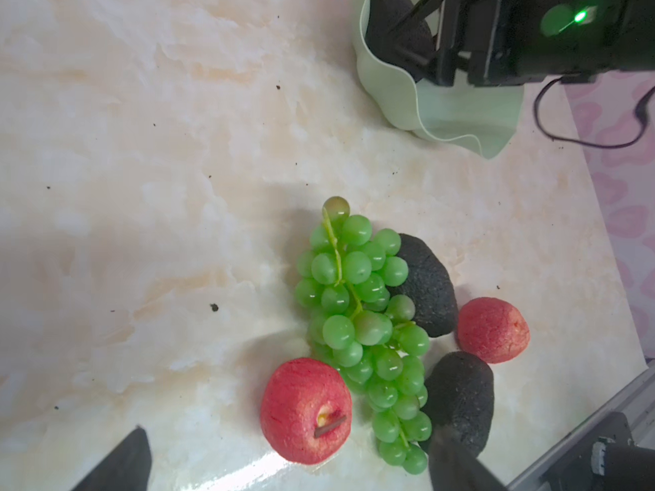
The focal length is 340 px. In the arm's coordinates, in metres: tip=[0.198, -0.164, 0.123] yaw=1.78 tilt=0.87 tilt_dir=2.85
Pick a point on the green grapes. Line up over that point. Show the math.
Green grapes: at (365, 321)
Going straight down, the gripper lands at: (182, 403)
Gap right in the image ≈ 0.089 m
Gap up in the image ≈ 0.042 m
Image right, in the arm's axes = (cos(yaw), sin(yaw)) = (cos(1.78), sin(1.78)) = (-0.208, 0.978)
Image up, in the arm's axes = (-sin(yaw), cos(yaw)) = (-0.978, -0.208)
Move = gap right × image right + gap up × image up = 0.089 × (-0.208, 0.978) + 0.042 × (-0.978, -0.208) = (-0.060, 0.078) m
Goal = tip + move = (0.198, -0.164) + (-0.060, 0.078) = (0.138, -0.086) m
Distance to move = √((-0.060)² + 0.078²) = 0.098 m
Lined up before moving (within 0.02 m)? 0.098 ≥ 0.02, so no
